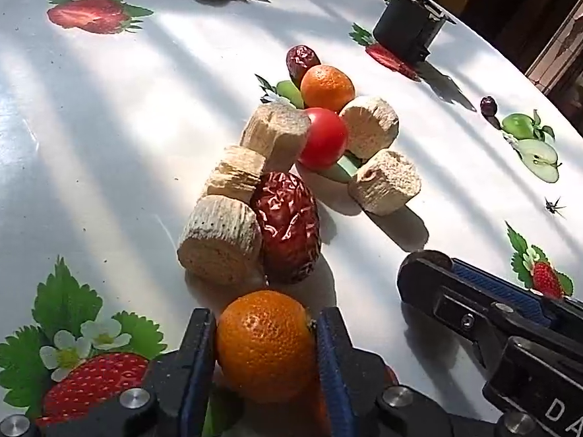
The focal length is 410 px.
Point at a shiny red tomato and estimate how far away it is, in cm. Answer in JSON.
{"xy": [322, 138], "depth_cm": 19.1}
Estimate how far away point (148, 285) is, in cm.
13.8
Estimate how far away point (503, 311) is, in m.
0.108
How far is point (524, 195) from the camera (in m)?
0.290
